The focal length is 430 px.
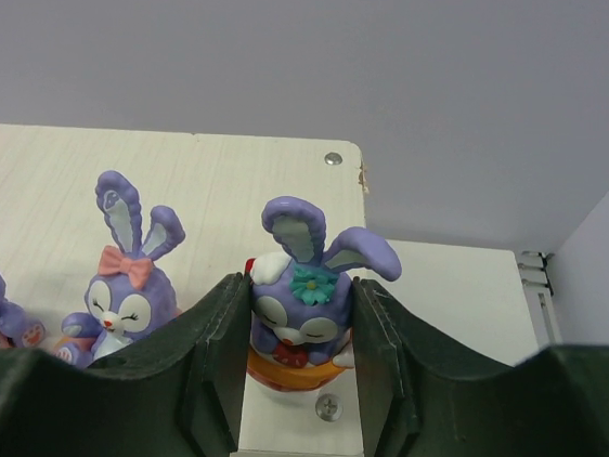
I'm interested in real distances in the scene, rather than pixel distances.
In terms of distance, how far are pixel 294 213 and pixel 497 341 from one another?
563mm

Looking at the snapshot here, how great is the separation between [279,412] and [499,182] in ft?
1.66

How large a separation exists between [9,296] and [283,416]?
15.1cm

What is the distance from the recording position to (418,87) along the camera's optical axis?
1.578 ft

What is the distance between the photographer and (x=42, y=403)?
3.5 cm

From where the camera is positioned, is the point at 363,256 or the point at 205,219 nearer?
the point at 363,256

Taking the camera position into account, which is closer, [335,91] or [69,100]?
[335,91]

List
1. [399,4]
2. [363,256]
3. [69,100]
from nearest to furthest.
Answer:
1. [363,256]
2. [399,4]
3. [69,100]

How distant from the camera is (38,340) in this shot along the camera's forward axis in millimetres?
198

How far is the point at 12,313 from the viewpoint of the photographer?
18.4cm

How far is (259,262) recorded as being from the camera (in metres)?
0.13

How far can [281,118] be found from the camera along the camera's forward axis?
532 millimetres

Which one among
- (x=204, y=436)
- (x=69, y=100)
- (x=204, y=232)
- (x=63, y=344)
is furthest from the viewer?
(x=69, y=100)

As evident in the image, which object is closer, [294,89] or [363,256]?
[363,256]

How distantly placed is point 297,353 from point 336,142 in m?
0.19

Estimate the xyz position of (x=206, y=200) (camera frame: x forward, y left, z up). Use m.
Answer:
(0.259, 0.059, 0.017)

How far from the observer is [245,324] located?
122 mm

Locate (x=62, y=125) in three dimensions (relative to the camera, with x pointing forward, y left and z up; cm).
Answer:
(57.3, 33.0, 14.1)

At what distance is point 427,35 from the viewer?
433 millimetres

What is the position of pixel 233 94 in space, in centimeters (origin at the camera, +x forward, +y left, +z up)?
(51.1, 8.6, 16.2)

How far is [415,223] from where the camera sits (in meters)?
0.66

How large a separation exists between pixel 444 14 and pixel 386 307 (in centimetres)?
40.3

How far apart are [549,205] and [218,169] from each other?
1.725 ft
